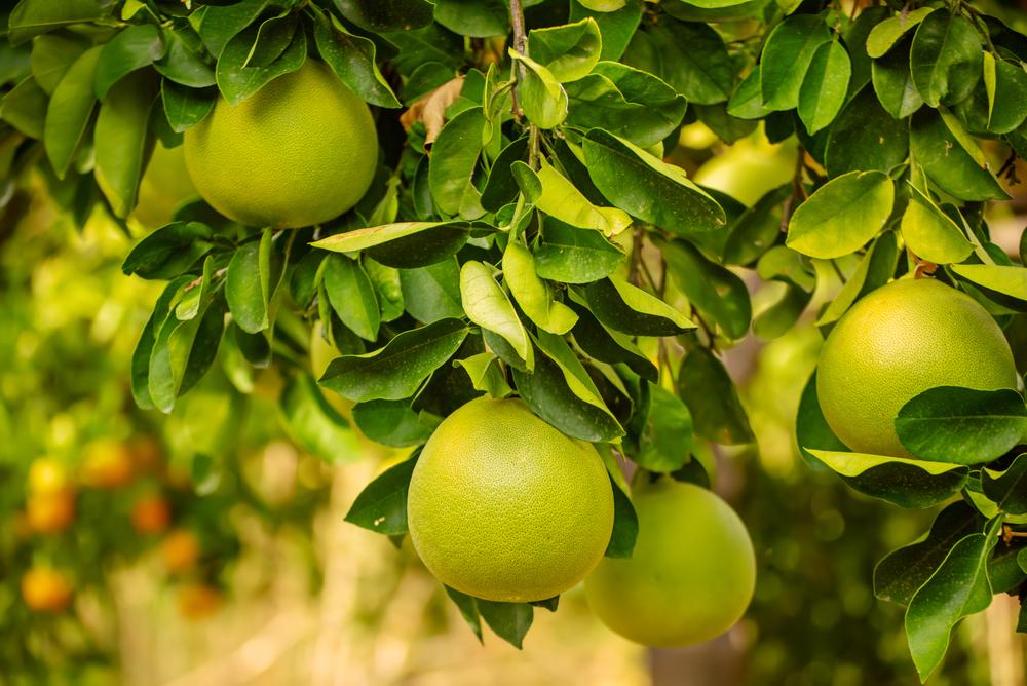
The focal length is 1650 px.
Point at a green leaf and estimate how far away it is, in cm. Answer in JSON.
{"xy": [897, 477], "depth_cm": 98.8}
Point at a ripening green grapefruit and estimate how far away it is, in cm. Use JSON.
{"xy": [507, 503], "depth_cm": 98.2}
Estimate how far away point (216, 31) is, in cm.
105.6
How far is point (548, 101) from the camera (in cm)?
95.5
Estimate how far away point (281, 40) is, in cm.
105.4
